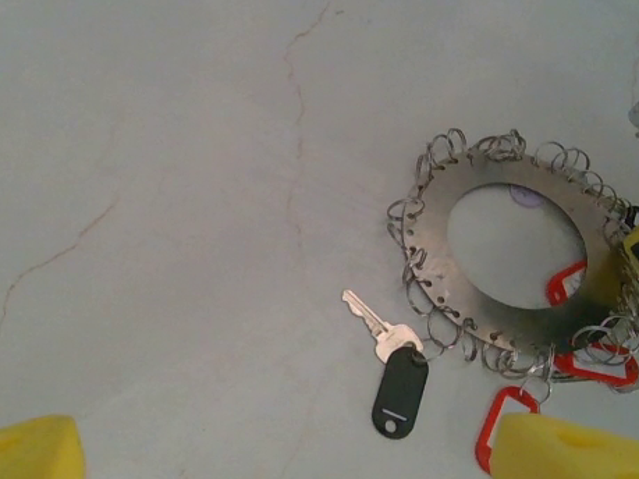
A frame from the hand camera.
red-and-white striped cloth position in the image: Not in the image.
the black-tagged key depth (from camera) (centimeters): 28.7
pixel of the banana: Not found.
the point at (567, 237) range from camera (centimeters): 35.6
